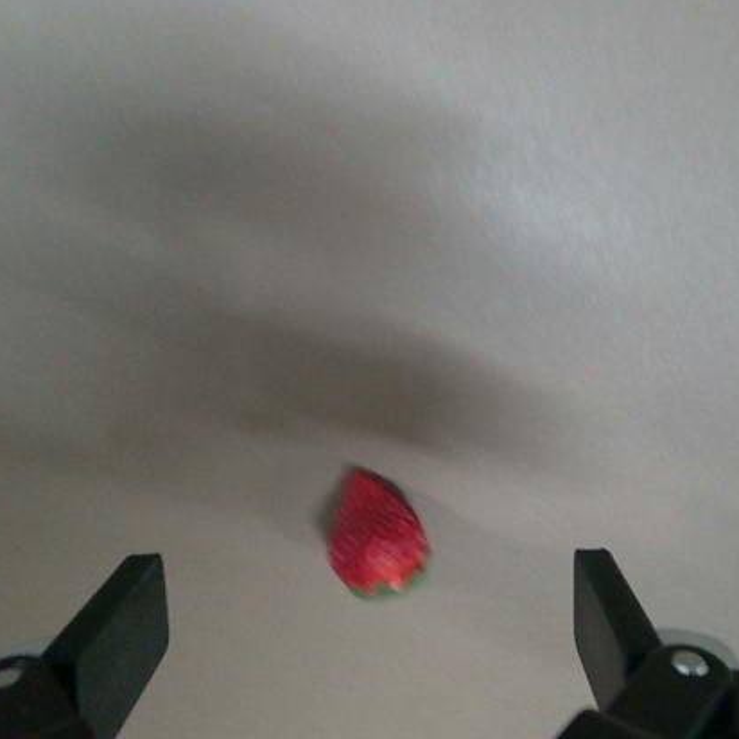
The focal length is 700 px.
Question: How broad is the red strawberry @ (379,542)? Tell me briefly.
Answer: Probably around 0.030 m.

Question: the depth at the red strawberry @ (379,542)? Tell me briefly.
Answer: I'd estimate 0.204 m.

